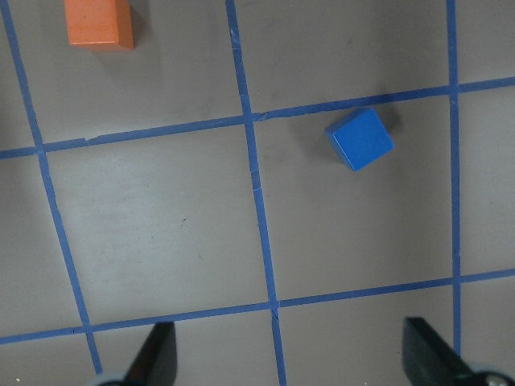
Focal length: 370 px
From the wrist camera, does the blue block near [360, 138] show up left or right of the gripper?
Answer:
right
From the fingertips, how far forward (along the gripper axis) is the blue block near [360, 138]? Report lengths in centimetres. Digits only.
Answer:
24.0
Up or down from the gripper's aim in the wrist cam: how far to the blue block near [360, 138]? Report lengths in centimetres.
Answer:
8.8 up
